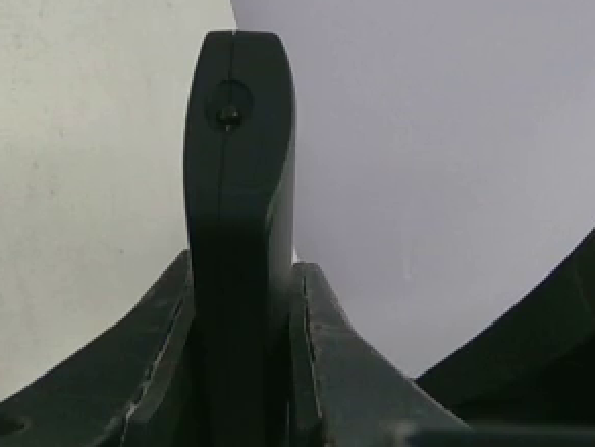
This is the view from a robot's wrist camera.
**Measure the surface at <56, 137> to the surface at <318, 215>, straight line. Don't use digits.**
forty-six centimetres

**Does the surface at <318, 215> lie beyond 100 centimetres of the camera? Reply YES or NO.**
NO

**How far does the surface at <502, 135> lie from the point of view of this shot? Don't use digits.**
eighty-one centimetres

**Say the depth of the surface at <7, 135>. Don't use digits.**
thirty-eight centimetres

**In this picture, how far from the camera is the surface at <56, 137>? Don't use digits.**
forty-three centimetres

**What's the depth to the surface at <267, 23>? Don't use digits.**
eighty-four centimetres

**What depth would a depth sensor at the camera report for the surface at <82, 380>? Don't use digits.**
nine centimetres

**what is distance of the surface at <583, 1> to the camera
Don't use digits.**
seventy-seven centimetres

